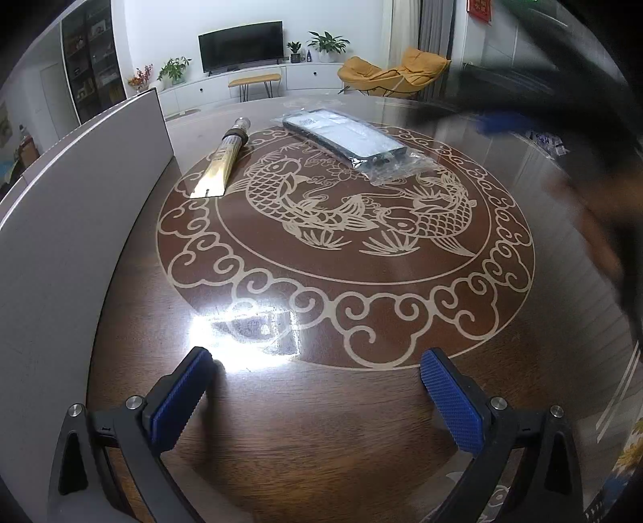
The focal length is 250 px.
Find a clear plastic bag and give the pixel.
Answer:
(349, 138)

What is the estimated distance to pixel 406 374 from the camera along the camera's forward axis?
12.3cm

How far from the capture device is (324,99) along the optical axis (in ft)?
1.419

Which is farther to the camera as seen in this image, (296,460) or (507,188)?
(507,188)

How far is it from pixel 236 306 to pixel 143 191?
19.4cm

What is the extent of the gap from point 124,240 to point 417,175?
31.0 cm

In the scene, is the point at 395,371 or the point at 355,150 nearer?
the point at 395,371

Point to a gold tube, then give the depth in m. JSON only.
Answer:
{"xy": [223, 161], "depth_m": 0.231}

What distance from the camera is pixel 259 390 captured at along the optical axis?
0.119m

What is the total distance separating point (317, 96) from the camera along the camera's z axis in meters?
0.451

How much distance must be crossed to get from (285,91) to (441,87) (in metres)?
1.847

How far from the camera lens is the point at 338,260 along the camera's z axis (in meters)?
0.169

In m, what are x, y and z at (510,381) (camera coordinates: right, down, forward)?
(0.126, 0.067, 0.113)

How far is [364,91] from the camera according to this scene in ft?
5.248

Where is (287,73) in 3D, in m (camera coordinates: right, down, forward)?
(-0.348, -2.476, 2.244)

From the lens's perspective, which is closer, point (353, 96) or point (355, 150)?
point (355, 150)

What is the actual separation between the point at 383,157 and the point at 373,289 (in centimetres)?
15.8

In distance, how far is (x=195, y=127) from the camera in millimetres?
364

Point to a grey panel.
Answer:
(72, 208)

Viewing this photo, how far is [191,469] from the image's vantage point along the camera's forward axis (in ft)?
0.291
